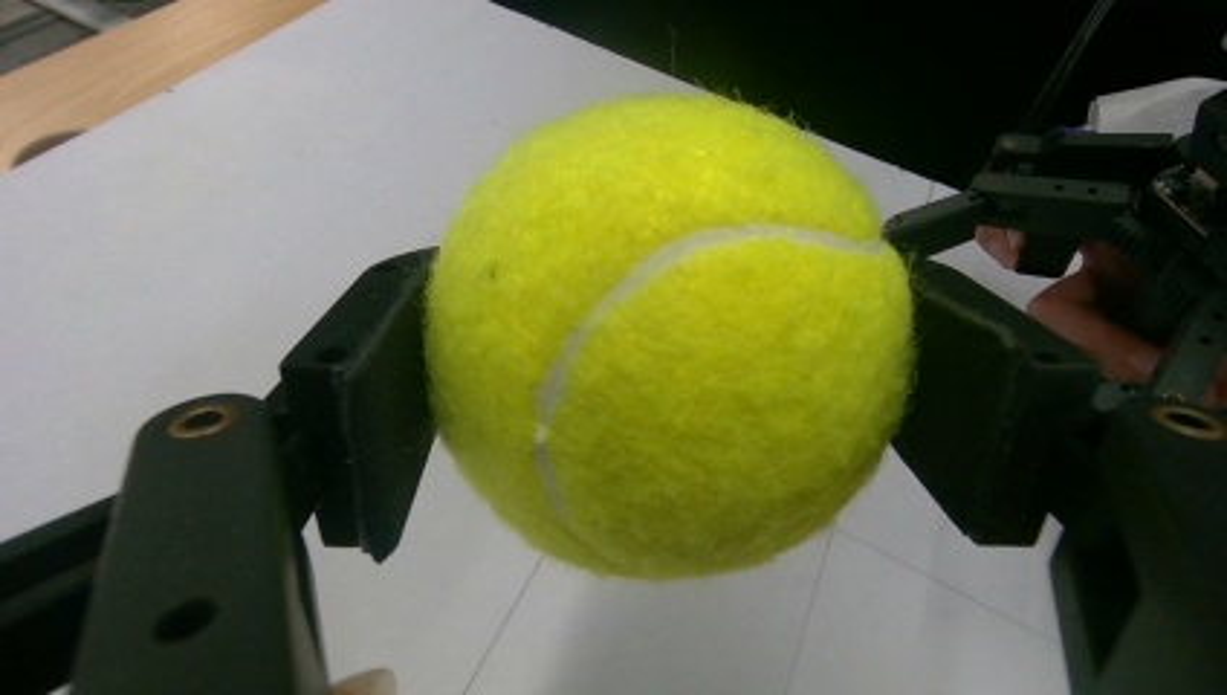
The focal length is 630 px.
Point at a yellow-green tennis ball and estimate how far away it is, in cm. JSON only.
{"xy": [669, 299], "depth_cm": 5.5}
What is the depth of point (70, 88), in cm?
35.5
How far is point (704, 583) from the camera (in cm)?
22.4
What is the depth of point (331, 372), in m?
0.072
